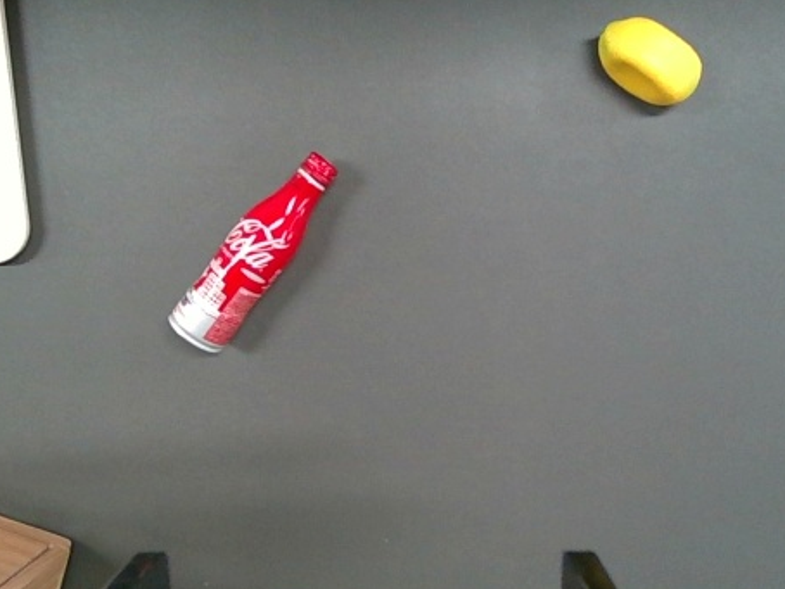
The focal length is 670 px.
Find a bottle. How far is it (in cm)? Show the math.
Location: (260, 247)
Endpoints: (189, 340), (325, 160)
Apparent size = sqrt((325 - 189)^2 + (340 - 160)^2) = 226 px
Actual size ≈ 18.9 cm
Distance = focal length * actual size / apparent size = 670 * 18.9 / 226 = 56.0 cm
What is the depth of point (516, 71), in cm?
55.7
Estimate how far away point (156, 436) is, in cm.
62.0
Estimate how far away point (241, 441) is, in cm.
62.0
